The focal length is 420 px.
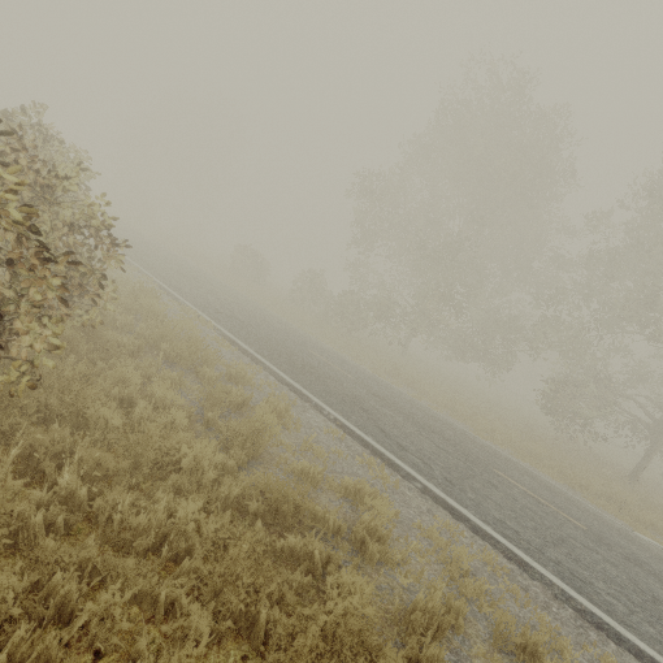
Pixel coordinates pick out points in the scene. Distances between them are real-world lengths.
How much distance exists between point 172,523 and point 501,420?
18147mm

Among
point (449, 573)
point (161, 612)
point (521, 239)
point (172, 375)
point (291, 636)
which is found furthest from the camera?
point (521, 239)

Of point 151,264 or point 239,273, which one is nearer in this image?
point 151,264

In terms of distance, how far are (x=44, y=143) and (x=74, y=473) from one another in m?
7.98

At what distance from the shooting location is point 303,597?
161 inches

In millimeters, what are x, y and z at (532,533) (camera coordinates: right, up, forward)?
(3668, -3697, 7476)

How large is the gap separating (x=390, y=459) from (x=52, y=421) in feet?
18.8

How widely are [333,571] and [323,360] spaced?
10.3m

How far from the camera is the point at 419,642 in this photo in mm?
3582

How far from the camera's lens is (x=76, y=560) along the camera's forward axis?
3.17m

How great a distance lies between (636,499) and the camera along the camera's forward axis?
52.6ft

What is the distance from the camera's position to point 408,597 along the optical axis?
4557 millimetres

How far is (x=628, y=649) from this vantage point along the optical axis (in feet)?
17.7

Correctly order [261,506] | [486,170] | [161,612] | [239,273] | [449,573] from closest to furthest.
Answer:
[161,612]
[261,506]
[449,573]
[486,170]
[239,273]

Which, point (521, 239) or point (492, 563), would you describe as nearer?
point (492, 563)

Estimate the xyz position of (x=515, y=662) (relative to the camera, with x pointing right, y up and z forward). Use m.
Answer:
(1.94, -3.48, 4.28)

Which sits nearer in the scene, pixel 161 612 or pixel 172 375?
pixel 161 612

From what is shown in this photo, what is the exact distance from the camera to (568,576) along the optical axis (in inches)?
255

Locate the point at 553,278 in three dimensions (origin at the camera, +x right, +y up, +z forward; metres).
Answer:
(14.35, 3.38, 26.81)

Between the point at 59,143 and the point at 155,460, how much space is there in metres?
8.25

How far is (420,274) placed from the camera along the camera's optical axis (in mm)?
23599

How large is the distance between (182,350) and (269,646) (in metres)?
5.69
